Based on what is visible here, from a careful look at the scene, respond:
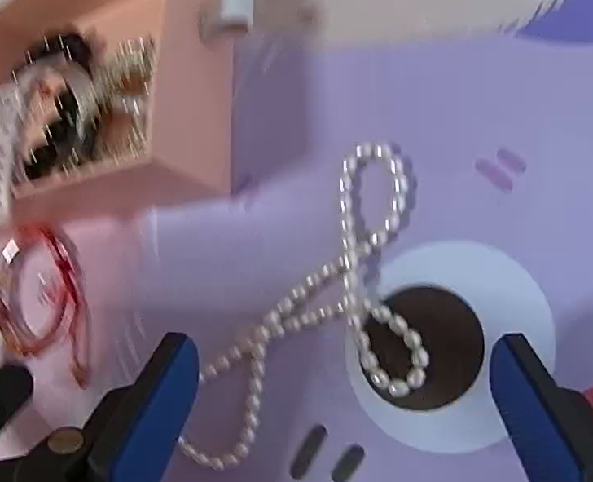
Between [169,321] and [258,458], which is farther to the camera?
[169,321]

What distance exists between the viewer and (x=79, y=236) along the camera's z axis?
222mm

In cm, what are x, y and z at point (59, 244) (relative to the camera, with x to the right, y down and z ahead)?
(-11.7, 0.3, 22.6)

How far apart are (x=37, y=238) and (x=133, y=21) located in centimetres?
12.3

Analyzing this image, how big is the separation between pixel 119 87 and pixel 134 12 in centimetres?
6.0

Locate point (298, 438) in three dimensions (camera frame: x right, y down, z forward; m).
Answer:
(0.000, 0.068, 0.163)

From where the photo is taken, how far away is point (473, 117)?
6.22 inches

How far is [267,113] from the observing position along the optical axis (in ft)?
0.63

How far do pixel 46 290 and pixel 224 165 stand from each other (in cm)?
11.8

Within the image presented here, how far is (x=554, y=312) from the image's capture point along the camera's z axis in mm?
137

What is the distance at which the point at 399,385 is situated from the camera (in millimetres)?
150

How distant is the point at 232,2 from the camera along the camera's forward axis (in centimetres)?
17.1

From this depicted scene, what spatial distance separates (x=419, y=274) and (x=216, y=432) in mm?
94

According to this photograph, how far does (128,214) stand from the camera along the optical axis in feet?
0.69

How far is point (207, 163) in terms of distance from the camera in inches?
6.98

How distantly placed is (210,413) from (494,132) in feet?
0.47

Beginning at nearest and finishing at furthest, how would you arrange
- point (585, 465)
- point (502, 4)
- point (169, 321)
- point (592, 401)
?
point (585, 465) → point (592, 401) → point (502, 4) → point (169, 321)

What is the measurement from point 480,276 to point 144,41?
187 millimetres

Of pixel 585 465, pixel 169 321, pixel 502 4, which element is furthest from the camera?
pixel 169 321

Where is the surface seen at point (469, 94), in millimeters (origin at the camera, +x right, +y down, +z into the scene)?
(59, -51, 160)

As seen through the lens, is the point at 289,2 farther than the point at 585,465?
Yes

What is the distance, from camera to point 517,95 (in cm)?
15.3

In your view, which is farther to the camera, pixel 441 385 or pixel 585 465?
pixel 441 385
